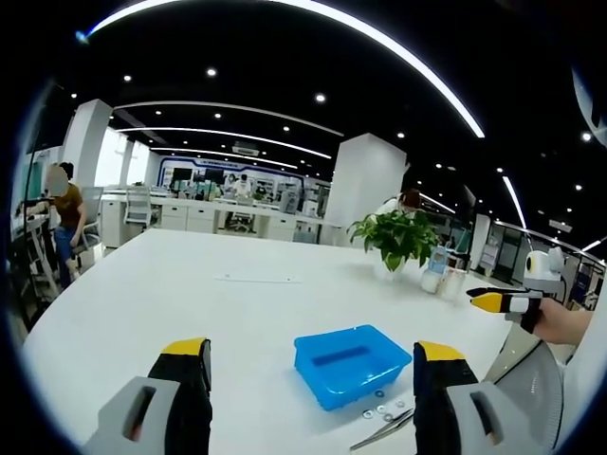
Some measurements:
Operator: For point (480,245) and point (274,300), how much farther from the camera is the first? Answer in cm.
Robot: 371.8 centimeters.
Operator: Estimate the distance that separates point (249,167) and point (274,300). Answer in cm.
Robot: 560.3 centimeters.
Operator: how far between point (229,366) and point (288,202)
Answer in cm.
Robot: 337.2 centimeters.
